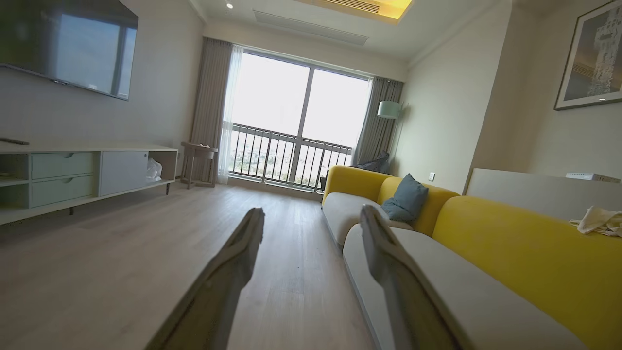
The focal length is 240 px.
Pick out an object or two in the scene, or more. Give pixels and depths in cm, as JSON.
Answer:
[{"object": "low TV cabinet", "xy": [73, 175], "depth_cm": 133.1}]

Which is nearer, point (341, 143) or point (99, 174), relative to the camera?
point (99, 174)

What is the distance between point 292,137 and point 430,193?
2344mm

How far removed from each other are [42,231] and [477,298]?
7.007 feet

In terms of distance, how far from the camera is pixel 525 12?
5.569 ft

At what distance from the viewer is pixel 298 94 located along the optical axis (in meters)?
3.535

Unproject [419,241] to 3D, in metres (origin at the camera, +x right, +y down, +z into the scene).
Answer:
(0.597, 0.368, 1.318)

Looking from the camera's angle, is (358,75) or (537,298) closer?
(537,298)

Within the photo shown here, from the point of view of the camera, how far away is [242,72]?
3.466 meters

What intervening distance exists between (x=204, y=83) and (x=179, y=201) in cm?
175.0

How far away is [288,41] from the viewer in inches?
128.38

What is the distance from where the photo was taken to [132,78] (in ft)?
6.806

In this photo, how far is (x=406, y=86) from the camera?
326.5 centimetres

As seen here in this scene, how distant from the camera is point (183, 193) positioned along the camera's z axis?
2554 mm

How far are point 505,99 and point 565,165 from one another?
0.624 metres

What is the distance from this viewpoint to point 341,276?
146.8 cm

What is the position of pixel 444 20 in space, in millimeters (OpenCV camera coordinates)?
(1363, -1565, 2393)
